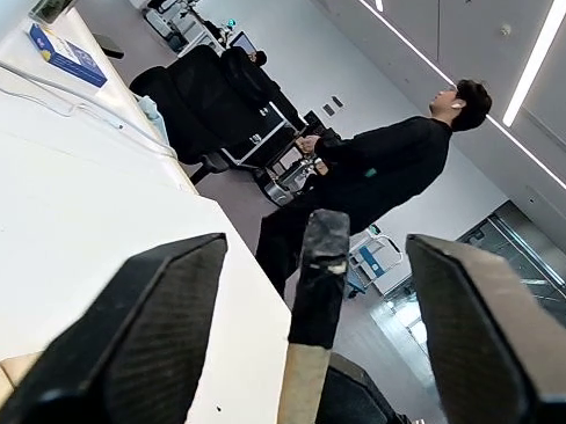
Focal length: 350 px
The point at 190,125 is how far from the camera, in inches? About 62.8 inches from the camera.
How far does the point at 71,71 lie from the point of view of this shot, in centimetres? It's about 63.9 centimetres away.
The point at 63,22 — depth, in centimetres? Depth: 78.7 centimetres.
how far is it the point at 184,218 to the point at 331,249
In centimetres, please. roughly 51.9 centimetres
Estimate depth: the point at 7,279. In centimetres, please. 28.9 centimetres or so.
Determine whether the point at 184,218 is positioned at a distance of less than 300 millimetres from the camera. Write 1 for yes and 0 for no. 0
